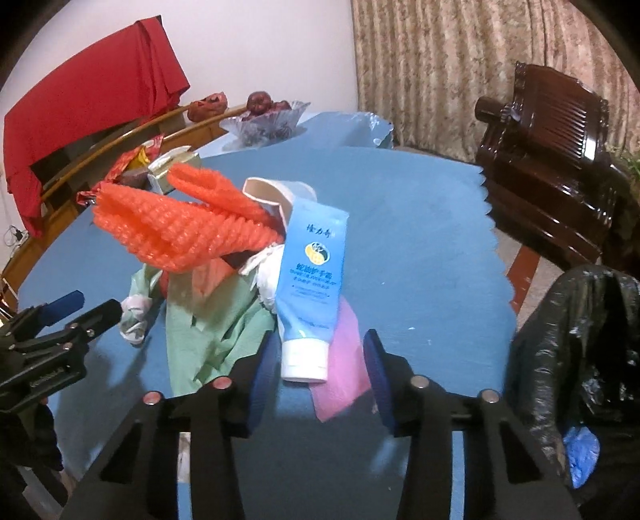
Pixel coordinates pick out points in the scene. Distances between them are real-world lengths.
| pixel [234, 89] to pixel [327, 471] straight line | 2001 millimeters |
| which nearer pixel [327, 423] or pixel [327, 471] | pixel [327, 471] |
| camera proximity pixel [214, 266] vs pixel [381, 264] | pixel [214, 266] |
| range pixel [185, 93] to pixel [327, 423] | 1866 millimeters |
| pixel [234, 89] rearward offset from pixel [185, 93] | 209 millimeters |
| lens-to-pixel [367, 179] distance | 334 millimeters |
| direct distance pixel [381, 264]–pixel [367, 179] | 174 millimeters |
